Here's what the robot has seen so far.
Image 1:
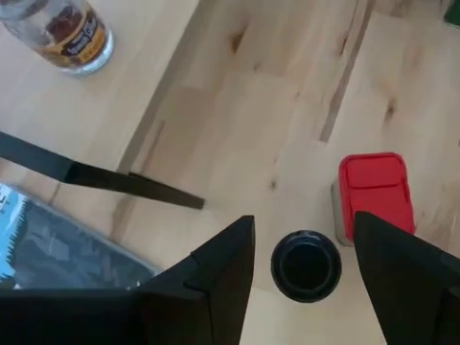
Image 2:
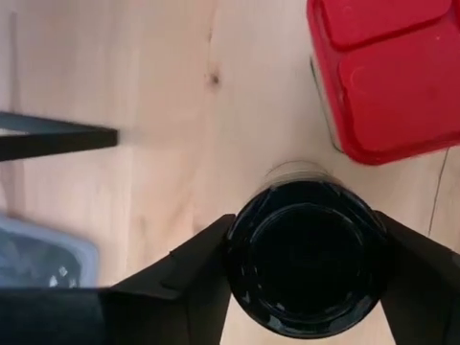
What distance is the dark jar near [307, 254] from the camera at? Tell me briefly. Looks like 8.3 cm.
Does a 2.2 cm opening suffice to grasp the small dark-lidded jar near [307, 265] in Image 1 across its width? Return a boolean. False
